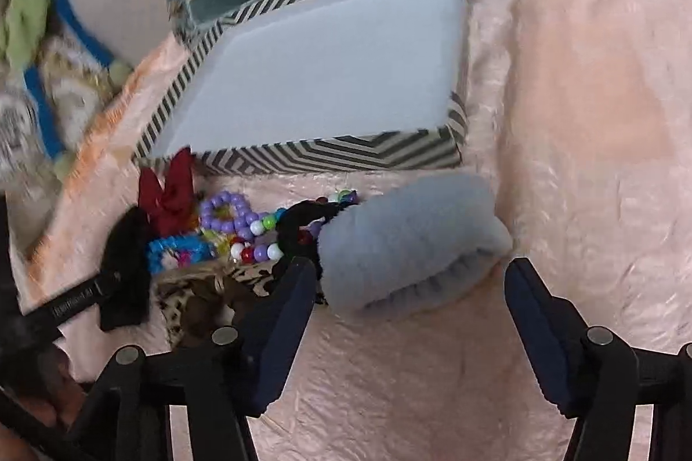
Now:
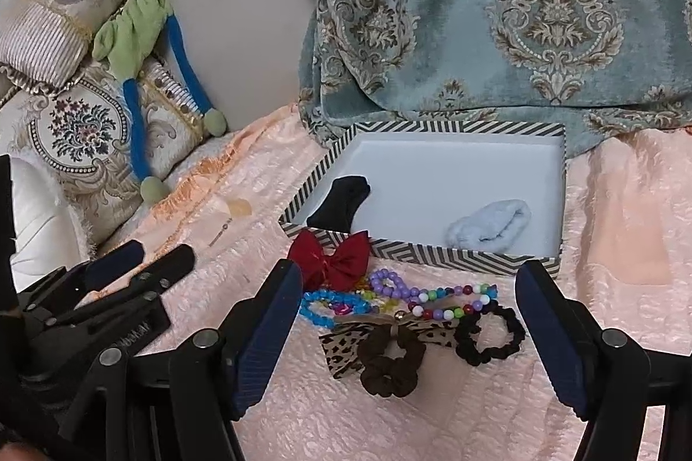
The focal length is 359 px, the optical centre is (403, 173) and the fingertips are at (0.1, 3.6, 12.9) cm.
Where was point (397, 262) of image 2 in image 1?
[244, 178]
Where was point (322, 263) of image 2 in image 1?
[155, 201]
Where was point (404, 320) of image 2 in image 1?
[230, 268]
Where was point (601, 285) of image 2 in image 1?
[541, 169]
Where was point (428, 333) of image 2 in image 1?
[263, 281]
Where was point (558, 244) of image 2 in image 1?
[461, 105]
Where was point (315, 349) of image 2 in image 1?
[160, 318]
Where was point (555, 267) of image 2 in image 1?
[457, 141]
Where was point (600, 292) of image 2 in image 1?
[538, 183]
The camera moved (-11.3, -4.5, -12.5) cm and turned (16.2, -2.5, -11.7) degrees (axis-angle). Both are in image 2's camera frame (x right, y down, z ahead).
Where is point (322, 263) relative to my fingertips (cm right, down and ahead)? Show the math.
Match in image 1: (155, 201)
Lens distortion: too large to triangulate
Depth by eye ≈ 36.5 cm
Right of the camera ≈ -8.6 cm
Down from the camera ≈ 9.5 cm
Offset = (right, down, depth) - fingertips = (-8.6, 9.5, 36.5) - (0.1, 3.6, 12.9) = (-8.7, 5.9, 23.6) cm
Would closing now pinch that exact spot? no
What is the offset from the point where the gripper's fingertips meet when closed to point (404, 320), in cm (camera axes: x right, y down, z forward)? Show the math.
Match in image 1: (230, 268)
Lens distortion: too large to triangulate
Depth by eye ≈ 30.3 cm
Right of the camera ≈ 0.1 cm
Down from the camera ≈ 13.2 cm
Offset = (right, down, depth) - fingertips = (0.1, 13.2, 30.3) - (0.1, 3.6, 12.9) = (0.0, 9.6, 17.4) cm
Would closing now pinch that exact spot? no
